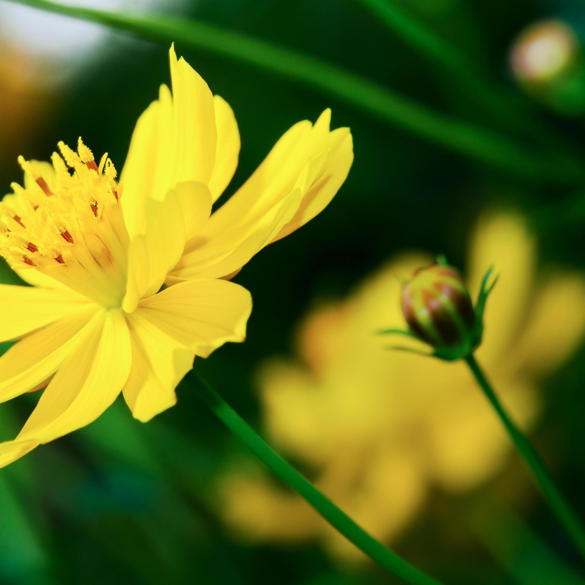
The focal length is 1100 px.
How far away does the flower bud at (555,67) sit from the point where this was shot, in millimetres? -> ~140 millimetres
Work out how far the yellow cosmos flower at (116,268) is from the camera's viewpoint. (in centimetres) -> ~10.6 centimetres
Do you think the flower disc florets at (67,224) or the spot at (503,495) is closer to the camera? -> the flower disc florets at (67,224)
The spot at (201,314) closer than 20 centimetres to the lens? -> yes
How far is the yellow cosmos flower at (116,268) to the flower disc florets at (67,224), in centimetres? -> ~0.6 centimetres
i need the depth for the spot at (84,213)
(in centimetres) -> ~10.7 centimetres
